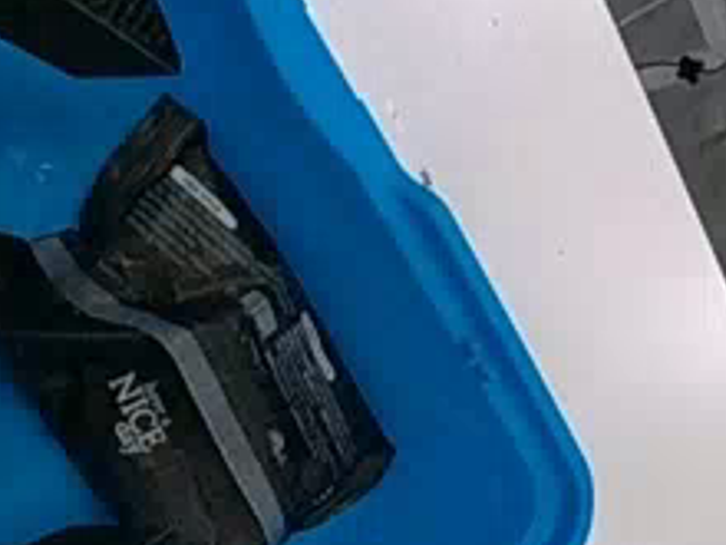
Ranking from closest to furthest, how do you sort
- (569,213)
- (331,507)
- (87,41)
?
(87,41) → (331,507) → (569,213)

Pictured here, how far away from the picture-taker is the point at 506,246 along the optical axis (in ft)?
0.967

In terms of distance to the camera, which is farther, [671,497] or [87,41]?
[671,497]

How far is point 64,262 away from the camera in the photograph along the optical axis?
0.648 feet

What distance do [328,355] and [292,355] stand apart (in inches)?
0.60

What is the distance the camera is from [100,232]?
201 mm

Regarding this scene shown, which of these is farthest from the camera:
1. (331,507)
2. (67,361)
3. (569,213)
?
(569,213)

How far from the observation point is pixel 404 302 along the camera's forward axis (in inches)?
8.00

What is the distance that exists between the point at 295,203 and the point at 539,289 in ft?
0.447

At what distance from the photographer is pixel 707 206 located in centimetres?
155.9

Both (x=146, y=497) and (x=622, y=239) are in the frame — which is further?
(x=622, y=239)

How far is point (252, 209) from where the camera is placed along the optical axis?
22.2cm

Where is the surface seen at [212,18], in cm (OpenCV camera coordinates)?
(-3.6, -6.3, 18.5)

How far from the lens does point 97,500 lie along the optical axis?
8.34 inches

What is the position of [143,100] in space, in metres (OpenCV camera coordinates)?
(-0.064, -0.051, 0.224)

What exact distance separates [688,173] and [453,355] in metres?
1.520

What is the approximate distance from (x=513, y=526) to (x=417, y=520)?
3.5 cm

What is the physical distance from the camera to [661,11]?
4.885 ft

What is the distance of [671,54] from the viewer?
1.499 metres

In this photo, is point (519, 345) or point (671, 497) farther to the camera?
point (671, 497)

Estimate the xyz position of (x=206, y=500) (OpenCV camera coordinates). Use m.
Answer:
(-0.042, 0.063, 0.200)

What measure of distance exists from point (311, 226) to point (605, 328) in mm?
173

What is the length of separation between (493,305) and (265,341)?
0.065m
